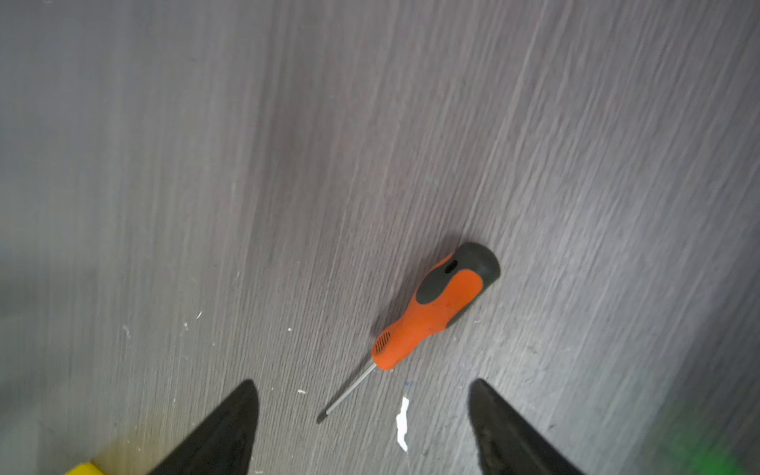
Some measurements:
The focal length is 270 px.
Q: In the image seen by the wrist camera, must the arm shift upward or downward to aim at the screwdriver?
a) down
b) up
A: b
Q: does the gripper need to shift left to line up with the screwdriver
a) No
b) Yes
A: a
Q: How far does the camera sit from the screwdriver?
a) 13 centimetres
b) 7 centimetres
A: a
